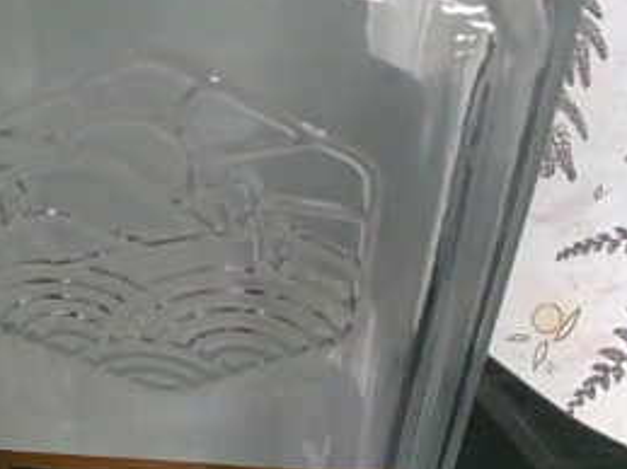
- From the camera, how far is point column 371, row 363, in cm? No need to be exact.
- I'd estimate 10 centimeters.
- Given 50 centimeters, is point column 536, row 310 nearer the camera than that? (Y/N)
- Y
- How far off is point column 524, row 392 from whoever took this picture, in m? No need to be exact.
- The depth is 0.12 meters.
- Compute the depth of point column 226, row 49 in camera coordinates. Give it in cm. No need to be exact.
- That's 7 centimeters.
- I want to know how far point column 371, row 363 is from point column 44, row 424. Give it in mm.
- Somewhere around 32 millimeters.
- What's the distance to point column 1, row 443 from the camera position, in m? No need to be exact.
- 0.10 meters or so.
